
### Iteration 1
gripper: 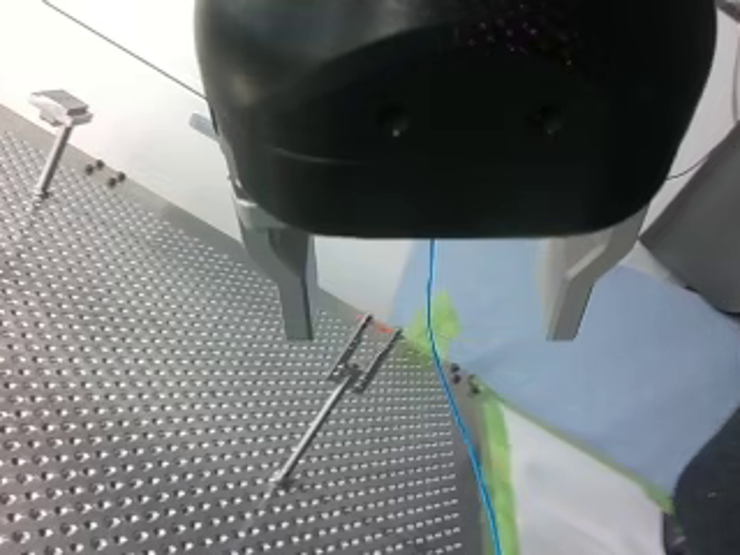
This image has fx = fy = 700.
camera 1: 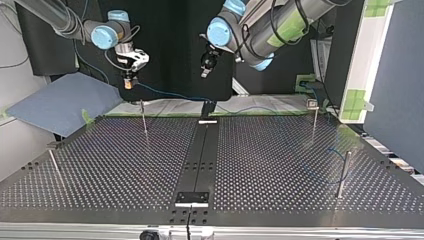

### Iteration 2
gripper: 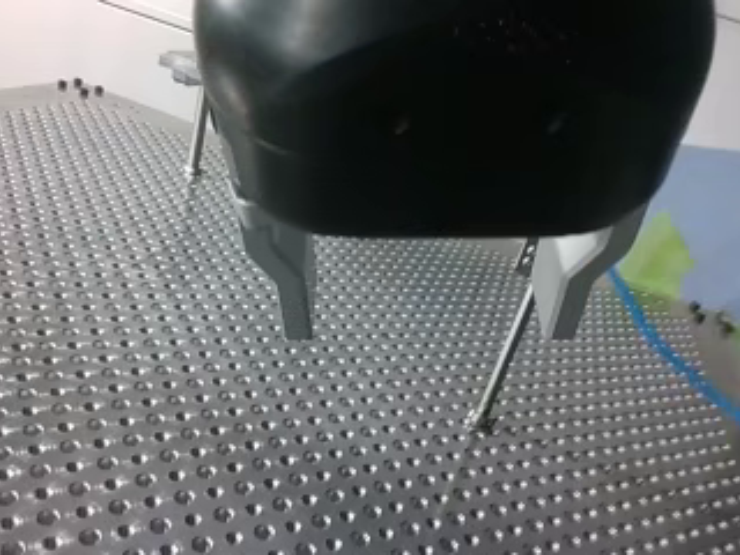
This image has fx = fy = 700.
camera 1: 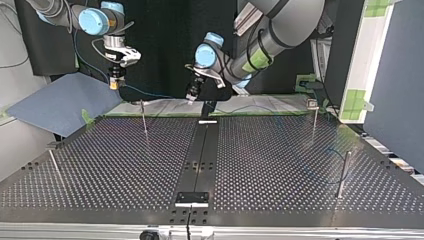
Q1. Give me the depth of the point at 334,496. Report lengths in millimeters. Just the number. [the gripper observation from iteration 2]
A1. 348

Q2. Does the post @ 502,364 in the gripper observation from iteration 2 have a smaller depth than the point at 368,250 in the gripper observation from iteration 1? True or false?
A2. true


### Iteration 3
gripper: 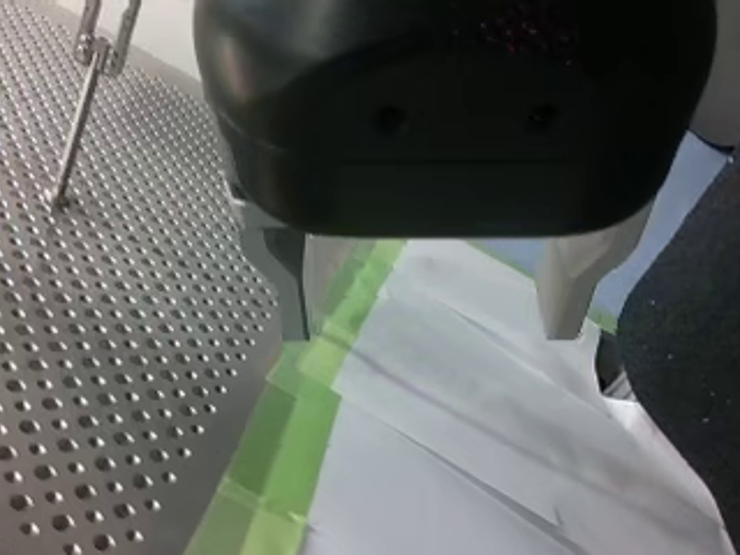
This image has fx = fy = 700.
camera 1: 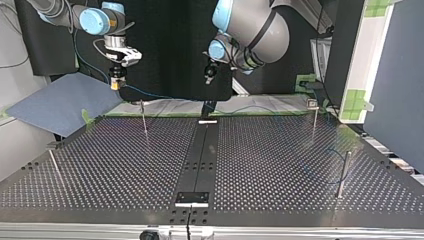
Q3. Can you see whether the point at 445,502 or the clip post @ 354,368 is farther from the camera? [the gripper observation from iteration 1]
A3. point at 445,502

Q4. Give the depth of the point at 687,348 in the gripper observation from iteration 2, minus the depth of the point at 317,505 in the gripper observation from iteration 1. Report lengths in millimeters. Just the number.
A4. 86

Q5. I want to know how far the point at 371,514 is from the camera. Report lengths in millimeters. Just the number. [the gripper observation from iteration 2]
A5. 344

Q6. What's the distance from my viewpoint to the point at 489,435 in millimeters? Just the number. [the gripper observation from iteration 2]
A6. 429

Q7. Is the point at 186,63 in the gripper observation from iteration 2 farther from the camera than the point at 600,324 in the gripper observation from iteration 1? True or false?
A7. false

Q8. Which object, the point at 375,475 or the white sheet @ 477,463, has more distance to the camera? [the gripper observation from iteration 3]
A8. white sheet @ 477,463

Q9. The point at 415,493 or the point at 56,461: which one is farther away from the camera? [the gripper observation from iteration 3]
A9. point at 415,493

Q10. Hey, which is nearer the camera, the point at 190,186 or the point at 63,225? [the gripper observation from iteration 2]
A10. point at 63,225

